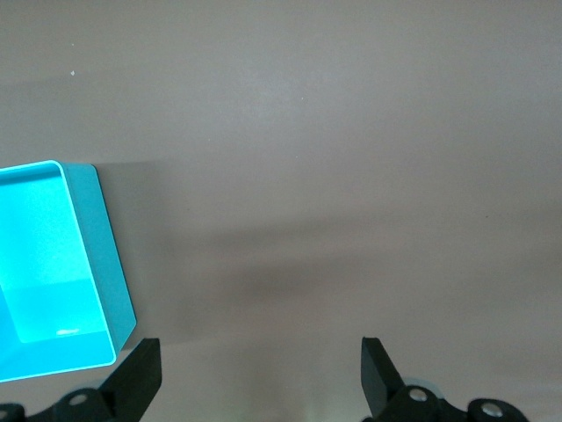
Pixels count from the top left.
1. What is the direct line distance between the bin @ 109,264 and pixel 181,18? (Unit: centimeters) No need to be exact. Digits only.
41
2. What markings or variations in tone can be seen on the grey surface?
The grey surface has soft, darker shadowy bands and a few tiny pale specks.
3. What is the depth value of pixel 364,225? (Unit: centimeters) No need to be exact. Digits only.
59
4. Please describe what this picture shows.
The picture shows a bright blue container at the left of a plain grey surface, with two black gripper fingers at the bottom edge.
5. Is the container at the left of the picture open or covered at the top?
Open at the top
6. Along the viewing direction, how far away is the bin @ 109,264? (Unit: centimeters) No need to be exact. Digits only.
56
